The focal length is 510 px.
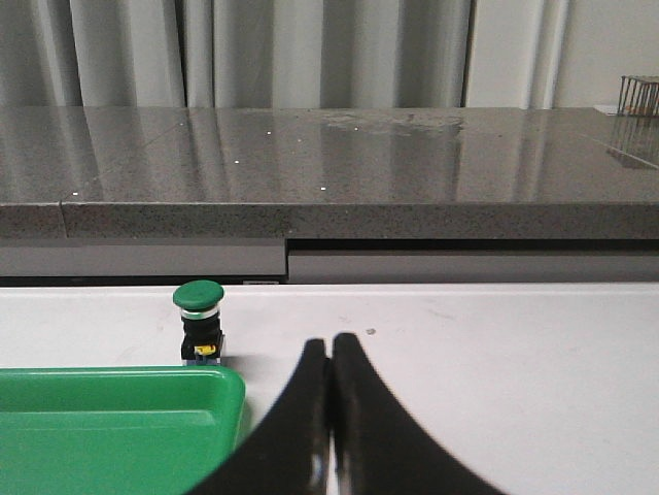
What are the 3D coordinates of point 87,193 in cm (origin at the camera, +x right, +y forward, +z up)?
(-25.8, 55.0, 4.6)

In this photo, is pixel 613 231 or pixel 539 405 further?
pixel 613 231

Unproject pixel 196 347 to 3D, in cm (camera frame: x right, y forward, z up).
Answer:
(-10.2, 39.8, -8.7)

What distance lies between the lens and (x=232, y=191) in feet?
1.84

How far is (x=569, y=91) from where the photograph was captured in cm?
107.8

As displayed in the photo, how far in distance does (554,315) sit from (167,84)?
0.87 m

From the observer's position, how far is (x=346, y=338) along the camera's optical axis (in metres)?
0.11

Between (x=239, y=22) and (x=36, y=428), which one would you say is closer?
(x=36, y=428)

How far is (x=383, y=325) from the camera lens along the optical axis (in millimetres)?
494

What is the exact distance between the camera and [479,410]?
0.39 meters

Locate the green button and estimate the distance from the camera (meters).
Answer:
(201, 323), 0.392 meters

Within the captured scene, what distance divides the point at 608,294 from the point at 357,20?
2.439 ft

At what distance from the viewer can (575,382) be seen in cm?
42.1

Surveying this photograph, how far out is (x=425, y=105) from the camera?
3.655 feet

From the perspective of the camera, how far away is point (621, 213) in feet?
1.75

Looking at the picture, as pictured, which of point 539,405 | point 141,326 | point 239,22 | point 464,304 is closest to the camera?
point 539,405

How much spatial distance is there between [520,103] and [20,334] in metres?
1.00

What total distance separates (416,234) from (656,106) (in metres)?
0.77
